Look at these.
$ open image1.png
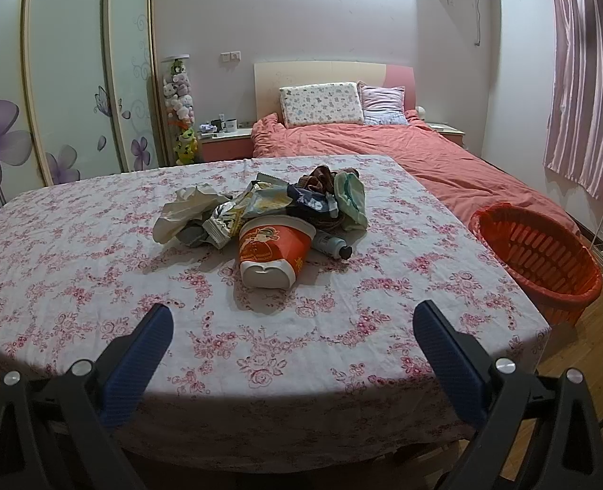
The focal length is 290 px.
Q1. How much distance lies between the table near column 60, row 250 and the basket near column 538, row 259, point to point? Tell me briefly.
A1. 89.8 cm or so.

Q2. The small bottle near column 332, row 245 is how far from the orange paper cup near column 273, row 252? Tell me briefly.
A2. Straight line: 7.5 cm.

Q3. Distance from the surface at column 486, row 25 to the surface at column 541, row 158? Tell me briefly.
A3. Looks like 158.5 cm.

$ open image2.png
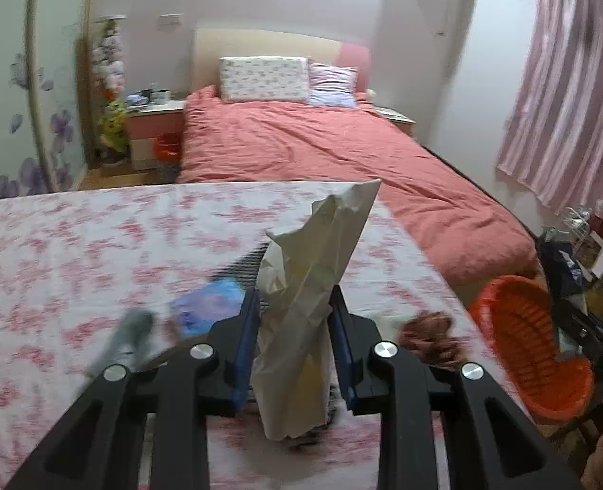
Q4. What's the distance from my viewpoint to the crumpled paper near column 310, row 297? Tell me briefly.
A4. Around 10.6 cm.

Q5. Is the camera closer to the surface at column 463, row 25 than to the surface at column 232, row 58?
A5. no

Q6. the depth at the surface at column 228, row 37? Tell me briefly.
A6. About 168.2 cm from the camera.

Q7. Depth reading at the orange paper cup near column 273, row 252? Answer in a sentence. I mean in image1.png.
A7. The depth is 30.2 cm.

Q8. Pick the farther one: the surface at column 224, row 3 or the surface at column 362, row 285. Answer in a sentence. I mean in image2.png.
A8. The surface at column 224, row 3 is deeper.

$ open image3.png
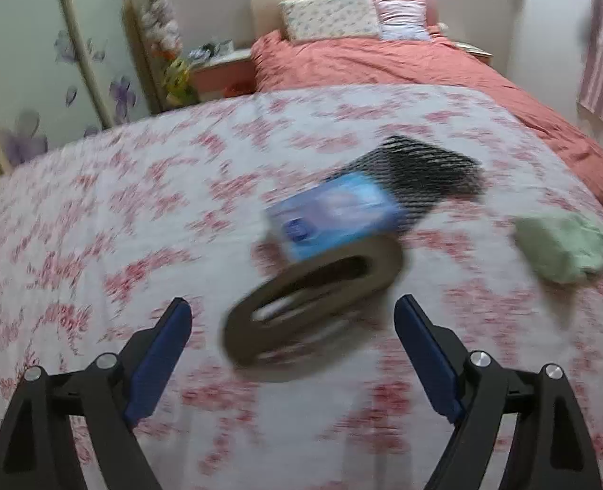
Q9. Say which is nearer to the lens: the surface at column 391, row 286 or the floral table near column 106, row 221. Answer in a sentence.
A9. Pretty sure it's the surface at column 391, row 286.

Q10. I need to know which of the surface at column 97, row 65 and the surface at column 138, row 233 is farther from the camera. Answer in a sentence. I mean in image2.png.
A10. The surface at column 97, row 65 lies farther out.

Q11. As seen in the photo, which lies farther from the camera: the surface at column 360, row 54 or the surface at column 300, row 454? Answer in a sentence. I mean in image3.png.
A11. The surface at column 360, row 54 is further.

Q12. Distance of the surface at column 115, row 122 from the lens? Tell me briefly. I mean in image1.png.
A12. 142.0 cm or so.

